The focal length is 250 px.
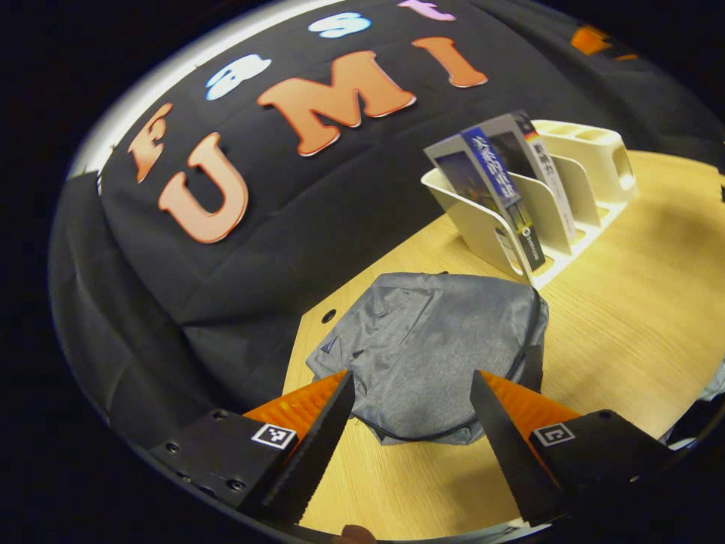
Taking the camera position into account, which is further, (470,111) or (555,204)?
(470,111)

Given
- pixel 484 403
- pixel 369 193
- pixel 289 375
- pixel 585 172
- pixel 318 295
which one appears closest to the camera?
pixel 484 403

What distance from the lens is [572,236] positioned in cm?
27.5

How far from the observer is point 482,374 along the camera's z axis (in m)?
0.123

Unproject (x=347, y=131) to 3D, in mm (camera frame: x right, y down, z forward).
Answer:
(-62, -449, 583)

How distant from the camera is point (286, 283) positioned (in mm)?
781

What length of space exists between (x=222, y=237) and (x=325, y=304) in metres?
0.424

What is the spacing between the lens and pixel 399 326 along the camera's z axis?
0.373 m

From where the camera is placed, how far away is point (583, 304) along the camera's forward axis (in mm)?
201

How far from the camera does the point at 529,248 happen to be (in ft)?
0.954

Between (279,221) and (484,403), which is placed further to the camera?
(279,221)

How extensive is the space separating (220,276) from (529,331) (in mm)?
848

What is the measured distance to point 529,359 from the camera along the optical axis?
0.182 meters

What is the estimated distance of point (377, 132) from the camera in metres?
0.595

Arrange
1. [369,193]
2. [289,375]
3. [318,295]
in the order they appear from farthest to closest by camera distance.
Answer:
[318,295], [369,193], [289,375]

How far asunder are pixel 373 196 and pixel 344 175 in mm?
111

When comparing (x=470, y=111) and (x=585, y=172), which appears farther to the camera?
(x=470, y=111)

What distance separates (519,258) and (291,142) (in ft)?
2.127

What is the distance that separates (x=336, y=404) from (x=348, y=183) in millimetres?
663

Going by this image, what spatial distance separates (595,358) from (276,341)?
3.101 feet

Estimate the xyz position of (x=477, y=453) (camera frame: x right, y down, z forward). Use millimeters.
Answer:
(102, 209, 155)

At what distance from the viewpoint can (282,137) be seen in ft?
1.835

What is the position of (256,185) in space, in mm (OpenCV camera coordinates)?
(-319, -280, 617)
